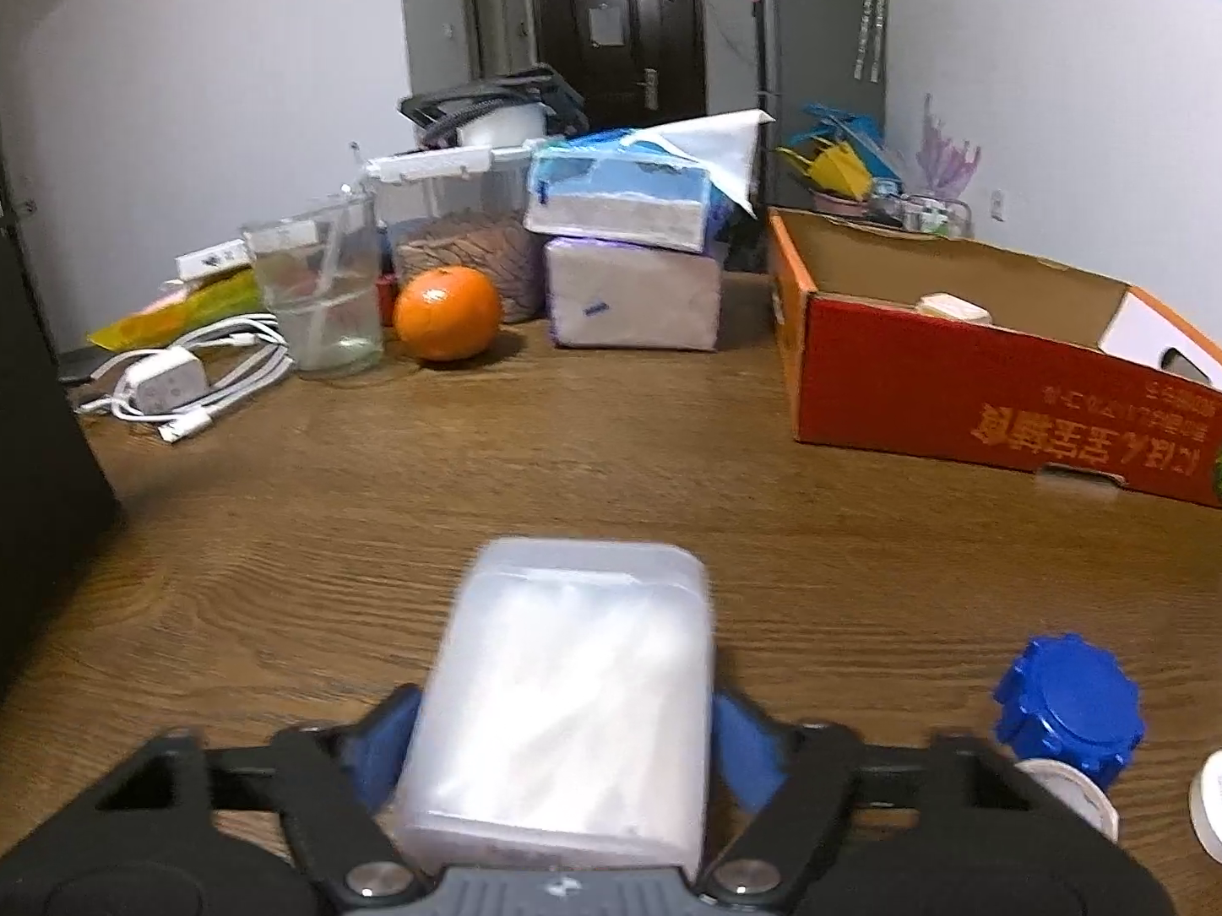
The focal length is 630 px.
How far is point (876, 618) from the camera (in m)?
0.187
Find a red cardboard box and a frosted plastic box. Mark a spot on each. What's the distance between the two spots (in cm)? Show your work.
Red cardboard box: at (1064, 382), depth ≈ 20.8 cm
Frosted plastic box: at (562, 733), depth ≈ 11.4 cm
Gap across the image ≈ 24.4 cm
Depth gap = 20.8 − 11.4 = 9.4 cm
Distance = √(gap across the image² + depth gap²) = √(24.4² + 9.4²) = 26.1 cm
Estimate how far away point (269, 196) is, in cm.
225.4
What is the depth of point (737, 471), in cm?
25.5
